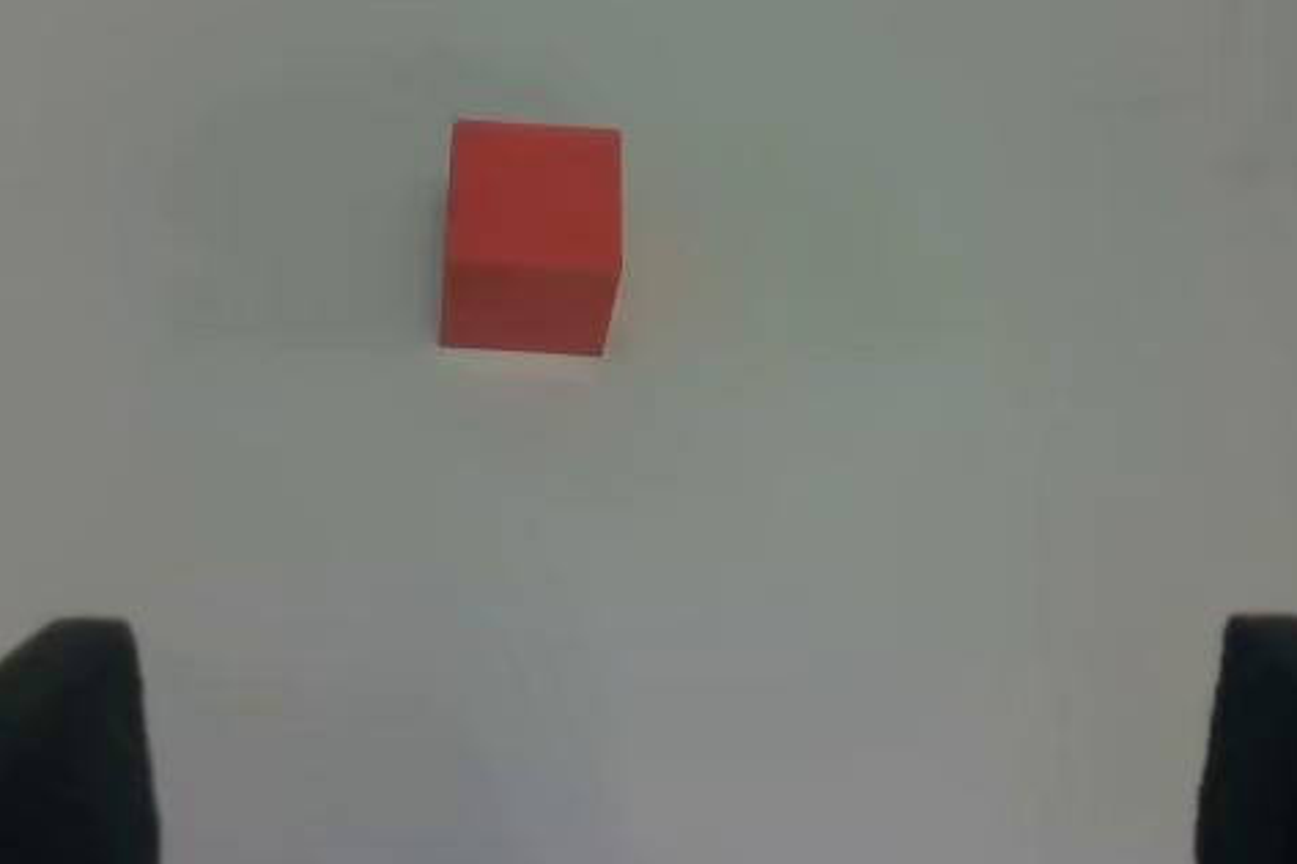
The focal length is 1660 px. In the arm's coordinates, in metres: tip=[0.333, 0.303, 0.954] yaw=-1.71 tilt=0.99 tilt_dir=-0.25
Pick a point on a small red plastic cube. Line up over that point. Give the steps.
Small red plastic cube: pixel (533, 229)
Spot straight below the gripper: below the picture
Error right in the picture ≈ 0.004 m
Error up in the picture ≈ 0.168 m
Picture right, in the arm's axes = (cos(yaw), sin(yaw)) = (cos(-1.71), sin(-1.71)) = (-0.139, -0.990)
Picture up, in the arm's axes = (-sin(yaw), cos(yaw)) = (0.990, -0.139)
Move = error right × picture right + error up × picture up = 0.004 × (-0.139, -0.990) + 0.168 × (0.990, -0.139) = (0.166, -0.027) m
Target = tip + move = (0.333, 0.303) + (0.166, -0.027) = (0.499, 0.276) m
Distance to move = √(0.166² + (-0.027)²) = 0.168 m
Lined up before moving (within 0.02 m)? 0.168 ≥ 0.02, so no
